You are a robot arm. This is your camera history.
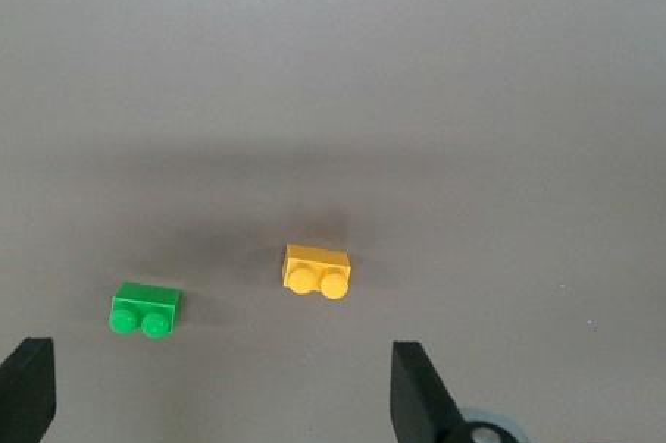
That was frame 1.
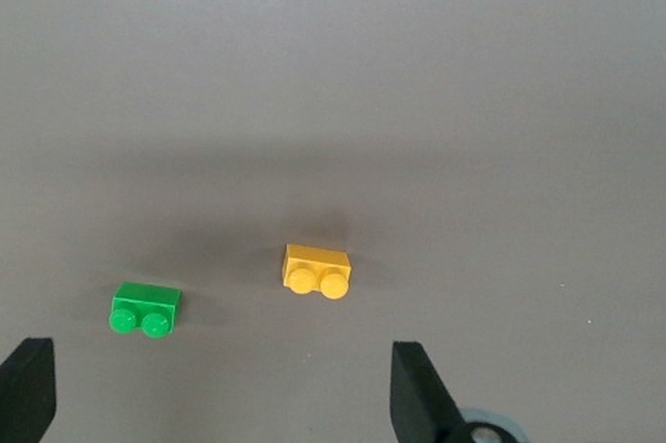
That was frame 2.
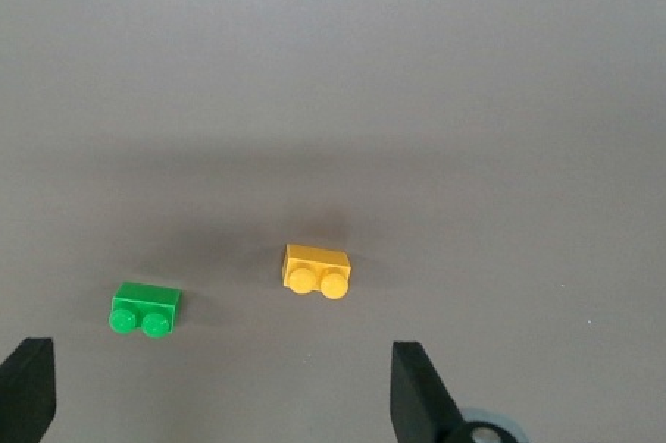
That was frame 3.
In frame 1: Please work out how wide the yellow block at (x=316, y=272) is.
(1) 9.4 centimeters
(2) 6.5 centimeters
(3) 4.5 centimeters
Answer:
(3)
